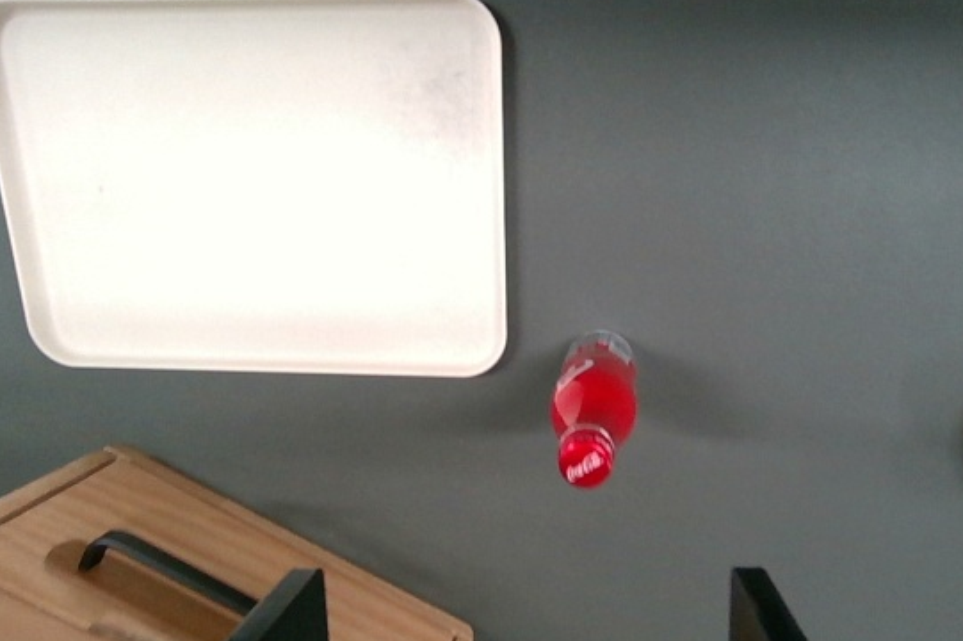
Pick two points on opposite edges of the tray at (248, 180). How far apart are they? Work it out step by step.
Real size ≈ 38.7 cm
Opposite edges: (2, 190), (502, 182)
Size in pixels = √((502 − 2)² + (190 − 182)²) = 500 px
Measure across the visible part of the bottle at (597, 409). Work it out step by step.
Real size ≈ 5.3 cm
Opposite edges: (550, 409), (636, 409)
Size in pixels = 636 − 550 = 86 px
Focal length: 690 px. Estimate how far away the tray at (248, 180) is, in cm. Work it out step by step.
Depth = focal length × real size ÷ size in pixels = 690 × 38.7 ÷ 500 = 53.4 cm
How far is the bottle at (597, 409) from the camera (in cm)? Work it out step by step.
Depth = focal length × real size ÷ size in pixels = 690 × 5.3 ÷ 86 = 42.5 cm
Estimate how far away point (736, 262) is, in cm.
49.7
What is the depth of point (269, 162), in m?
0.50
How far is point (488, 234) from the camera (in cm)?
50.4
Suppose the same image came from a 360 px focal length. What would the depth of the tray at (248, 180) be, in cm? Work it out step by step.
Depth = focal length × real size ÷ size in pixels = 360 × 38.7 ÷ 500 = 27.9 cm
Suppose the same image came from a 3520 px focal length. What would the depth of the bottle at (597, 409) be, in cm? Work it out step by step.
Depth = focal length × real size ÷ size in pixels = 3520 × 5.3 ÷ 86 = 216.9 cm
